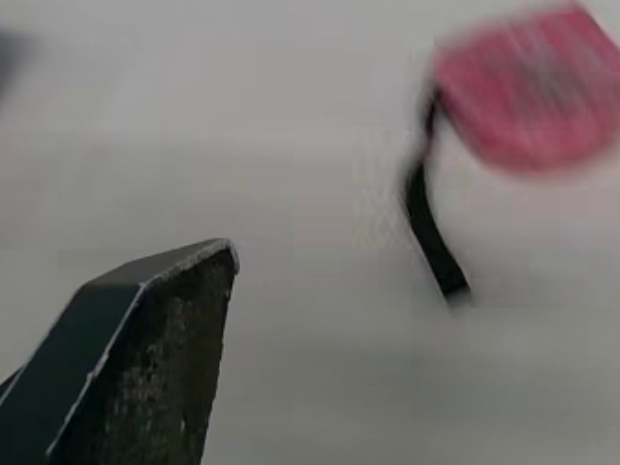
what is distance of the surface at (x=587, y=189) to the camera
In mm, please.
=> approximately 204 millimetres
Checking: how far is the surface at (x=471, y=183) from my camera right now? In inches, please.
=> approximately 8.4 inches
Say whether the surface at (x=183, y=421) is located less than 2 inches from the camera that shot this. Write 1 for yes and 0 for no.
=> 0
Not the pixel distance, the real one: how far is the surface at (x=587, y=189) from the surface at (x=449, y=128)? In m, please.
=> approximately 0.049 metres
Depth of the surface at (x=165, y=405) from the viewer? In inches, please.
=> approximately 3.1 inches
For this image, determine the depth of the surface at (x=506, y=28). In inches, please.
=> approximately 9.3 inches
